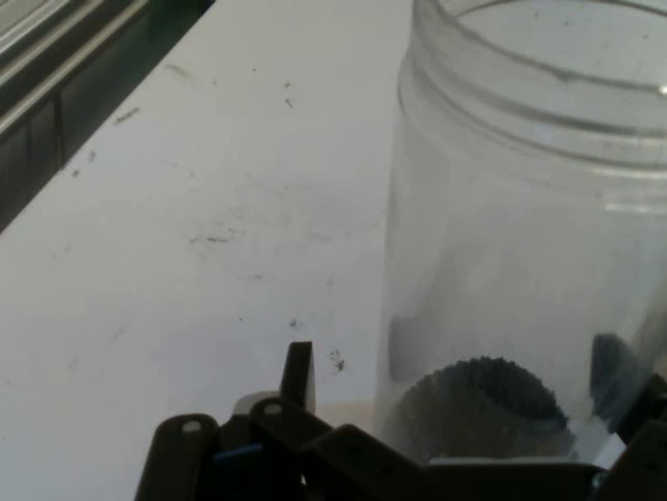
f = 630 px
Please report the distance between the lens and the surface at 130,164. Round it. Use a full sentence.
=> The depth of the surface at 130,164 is 36 cm.
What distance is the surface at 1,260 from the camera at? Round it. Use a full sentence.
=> The surface at 1,260 appears at a camera distance of 31 cm.
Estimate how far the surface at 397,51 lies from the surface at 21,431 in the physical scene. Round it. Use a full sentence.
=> distance from the surface at 21,431 to the surface at 397,51 is roughly 32 cm
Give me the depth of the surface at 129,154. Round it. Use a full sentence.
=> In camera coordinates, the surface at 129,154 has a depth of 36 cm.
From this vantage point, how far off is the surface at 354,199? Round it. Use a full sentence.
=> In this image, the depth of the surface at 354,199 is roughly 33 cm.
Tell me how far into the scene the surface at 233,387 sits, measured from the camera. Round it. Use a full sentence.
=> The camera sees the surface at 233,387 at a depth of 26 cm.
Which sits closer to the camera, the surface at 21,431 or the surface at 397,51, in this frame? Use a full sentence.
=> For the surface at 21,431 versus the surface at 397,51, closer to the camera is the surface at 21,431.
